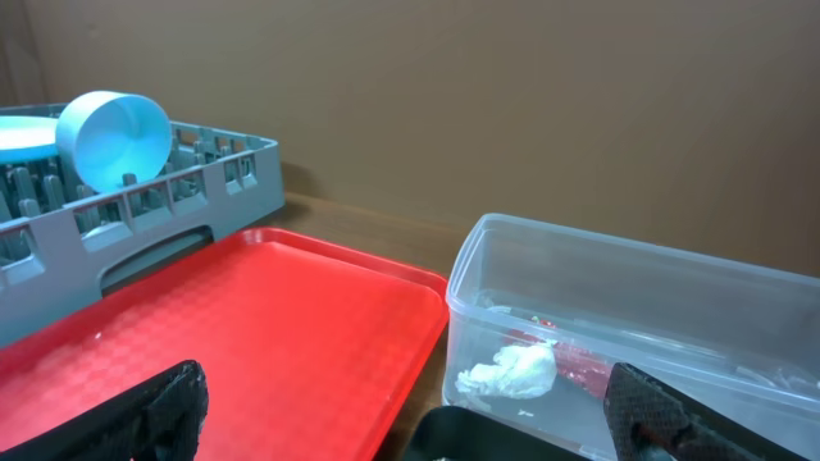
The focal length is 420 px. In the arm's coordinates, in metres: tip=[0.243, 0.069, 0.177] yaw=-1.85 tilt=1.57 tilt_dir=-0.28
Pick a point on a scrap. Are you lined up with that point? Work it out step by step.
Scrap: pixel (514, 372)
Going straight down, the gripper lands: below the image
Offset right in the image ≈ 0.087 m
Offset up in the image ≈ 0.152 m
Image right, in the arm's axes = (cos(yaw), sin(yaw)) = (cos(-1.85), sin(-1.85)) = (-0.276, -0.961)
Image up, in the arm's axes = (-sin(yaw), cos(yaw)) = (0.961, -0.276)
Move = offset right * image right + offset up * image up = 0.087 * (-0.276, -0.961) + 0.152 * (0.961, -0.276) = (0.122, -0.126) m
Goal = tip + move = (0.243, 0.069) + (0.122, -0.126) = (0.365, -0.057) m
Length of the move = sqrt(0.122^2 + (-0.126)^2) = 0.175 m
Lined up (within 0.02 m)? 0.175 >= 0.02, so no
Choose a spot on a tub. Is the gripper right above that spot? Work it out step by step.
Tub: pixel (666, 277)
Going straight down, the gripper lands: below the image
Offset right in the image ≈ 0.254 m
Offset up in the image ≈ 0.264 m
Image right, in the arm's axes = (cos(yaw), sin(yaw)) = (cos(-1.85), sin(-1.85)) = (-0.276, -0.961)
Image up, in the arm's axes = (-sin(yaw), cos(yaw)) = (0.961, -0.276)
Move = offset right * image right + offset up * image up = 0.254 * (-0.276, -0.961) + 0.264 * (0.961, -0.276) = (0.184, -0.317) m
Goal = tip + move = (0.243, 0.069) + (0.184, -0.317) = (0.427, -0.248) m
Length of the move = sqrt(0.184^2 + (-0.317)^2) = 0.367 m
Lined up (within 0.02 m)? 0.367 >= 0.02, so no
